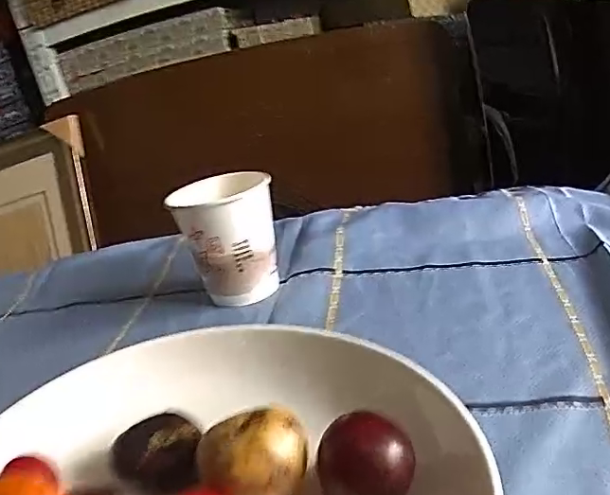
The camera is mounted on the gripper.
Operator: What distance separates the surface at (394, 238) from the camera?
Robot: 0.473 m
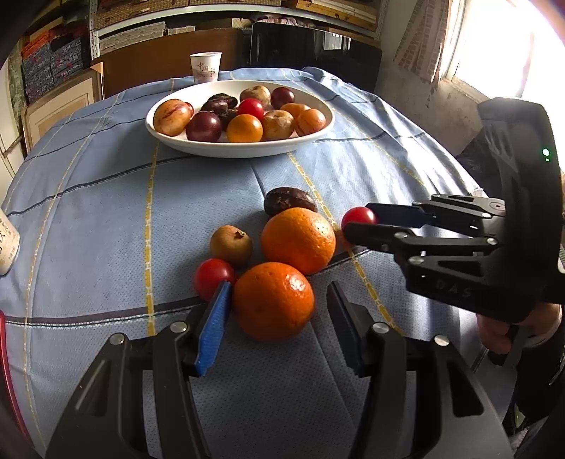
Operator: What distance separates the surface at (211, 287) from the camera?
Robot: 0.117 m
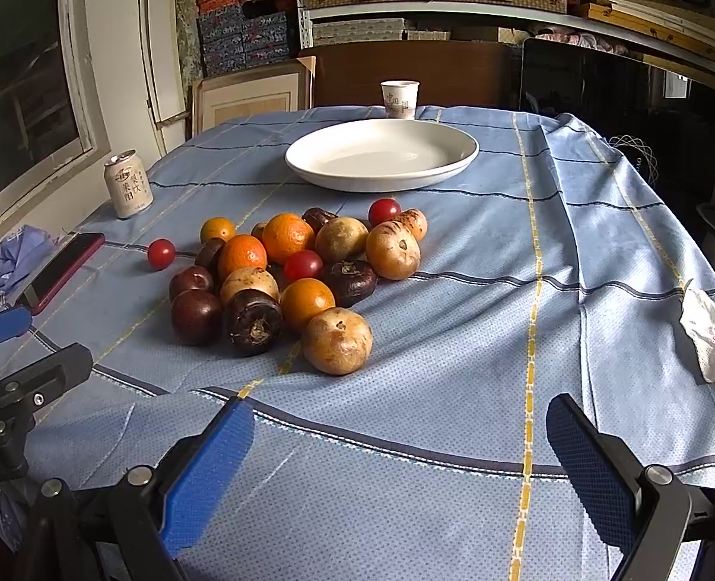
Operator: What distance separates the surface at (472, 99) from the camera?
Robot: 1.270 m
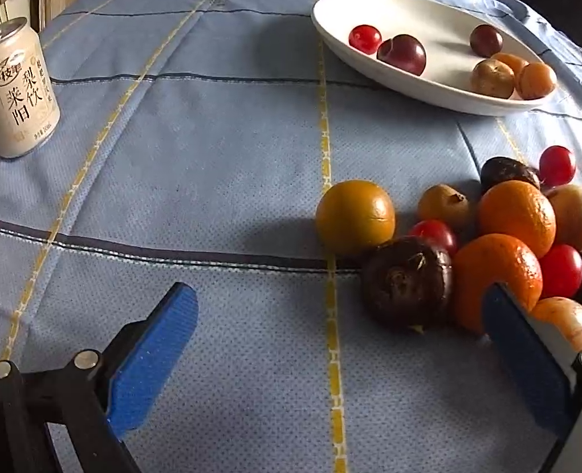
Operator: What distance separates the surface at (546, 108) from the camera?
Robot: 0.279 m
